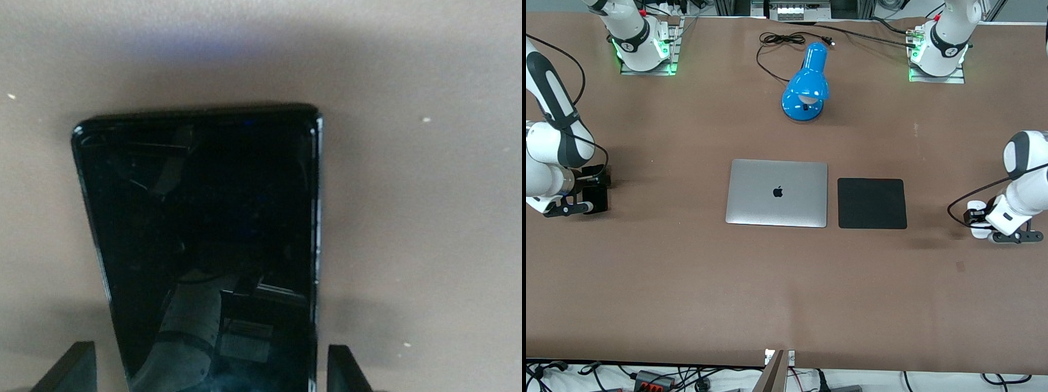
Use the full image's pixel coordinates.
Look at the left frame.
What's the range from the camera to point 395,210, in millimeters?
129 millimeters
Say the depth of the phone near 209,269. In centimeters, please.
12.4 centimeters
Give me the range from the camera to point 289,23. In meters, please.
0.107 meters
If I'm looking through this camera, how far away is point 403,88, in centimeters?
11.4 centimeters
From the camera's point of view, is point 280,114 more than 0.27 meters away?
no
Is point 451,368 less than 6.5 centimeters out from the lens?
no
